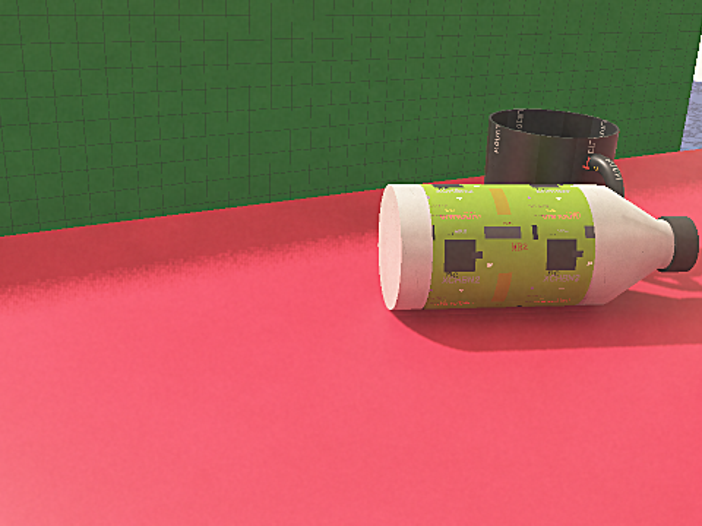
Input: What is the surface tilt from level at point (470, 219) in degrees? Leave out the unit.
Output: 45
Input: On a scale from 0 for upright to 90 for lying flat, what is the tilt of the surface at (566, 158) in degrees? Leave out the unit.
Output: 1
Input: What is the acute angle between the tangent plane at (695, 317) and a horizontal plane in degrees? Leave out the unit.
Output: 0
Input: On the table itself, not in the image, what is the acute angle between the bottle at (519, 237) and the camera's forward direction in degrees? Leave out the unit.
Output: 81
